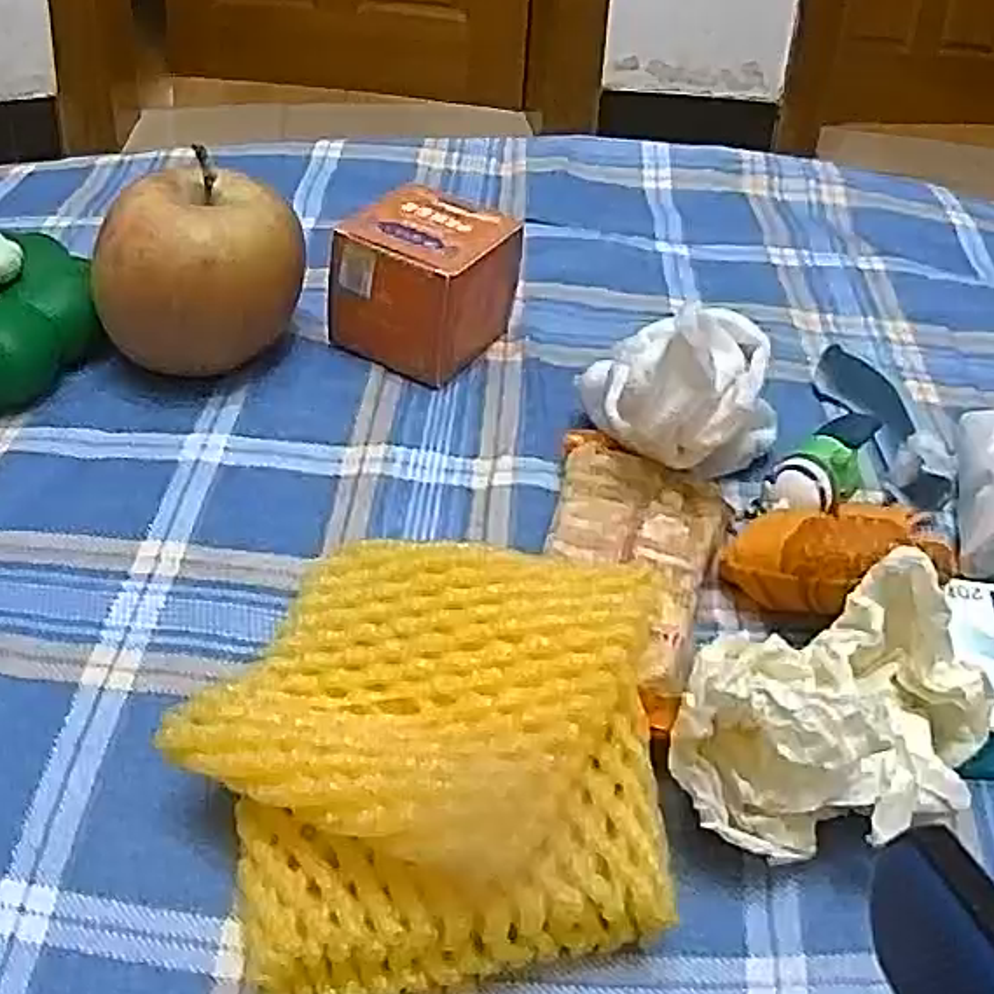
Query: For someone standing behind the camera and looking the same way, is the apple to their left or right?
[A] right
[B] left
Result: B
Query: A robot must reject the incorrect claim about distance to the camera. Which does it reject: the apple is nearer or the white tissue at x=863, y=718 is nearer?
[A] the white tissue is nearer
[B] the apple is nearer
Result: B
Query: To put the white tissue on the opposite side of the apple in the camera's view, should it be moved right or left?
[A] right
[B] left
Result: B
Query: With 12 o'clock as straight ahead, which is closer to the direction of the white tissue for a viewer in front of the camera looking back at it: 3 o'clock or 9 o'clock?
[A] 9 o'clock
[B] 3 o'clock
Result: A
